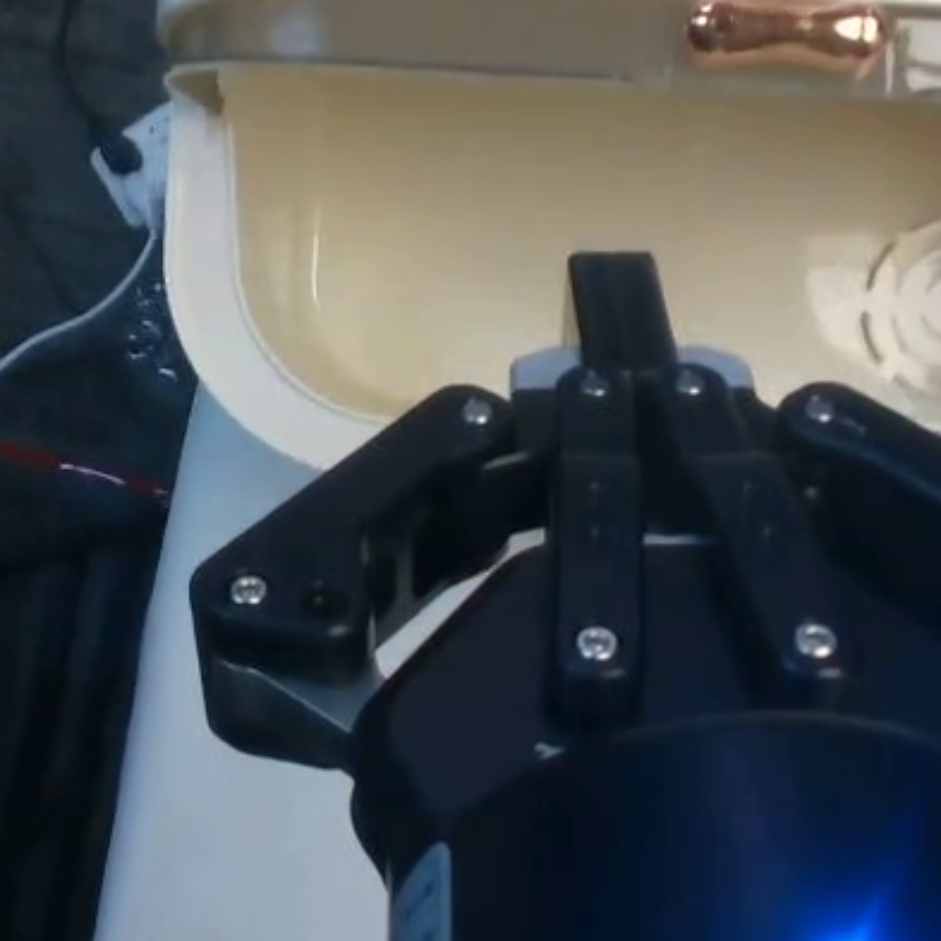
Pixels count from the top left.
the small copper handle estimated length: 43 millimeters
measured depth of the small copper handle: 325 millimeters
